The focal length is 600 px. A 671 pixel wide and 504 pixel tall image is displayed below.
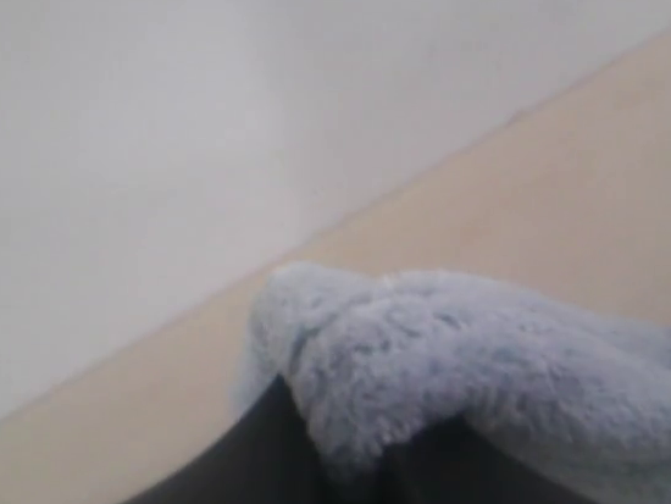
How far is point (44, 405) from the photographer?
58.8cm

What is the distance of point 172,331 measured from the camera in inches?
23.39

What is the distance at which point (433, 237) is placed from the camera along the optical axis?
56.3cm

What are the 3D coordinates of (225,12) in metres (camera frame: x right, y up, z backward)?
(-0.080, 0.173, -0.433)

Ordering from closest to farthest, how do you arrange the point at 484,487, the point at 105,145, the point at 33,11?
1. the point at 484,487
2. the point at 33,11
3. the point at 105,145

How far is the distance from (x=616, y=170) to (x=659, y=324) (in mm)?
172

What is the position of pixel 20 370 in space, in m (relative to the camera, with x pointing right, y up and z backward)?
(-0.282, -0.106, -0.549)

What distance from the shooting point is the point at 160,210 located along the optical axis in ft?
1.673

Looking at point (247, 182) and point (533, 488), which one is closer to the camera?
point (533, 488)

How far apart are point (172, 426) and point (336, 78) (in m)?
0.325

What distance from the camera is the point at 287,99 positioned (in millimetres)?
497

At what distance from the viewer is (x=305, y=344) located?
0.105 meters

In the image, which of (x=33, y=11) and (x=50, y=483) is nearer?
(x=33, y=11)

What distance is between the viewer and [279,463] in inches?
2.72

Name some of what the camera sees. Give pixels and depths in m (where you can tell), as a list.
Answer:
- bunched towel (441, 352)
- table (586, 156): 0.567 m

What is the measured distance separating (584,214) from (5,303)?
1.617 ft

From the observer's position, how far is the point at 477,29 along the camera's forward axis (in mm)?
528

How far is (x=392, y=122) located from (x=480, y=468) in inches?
19.93
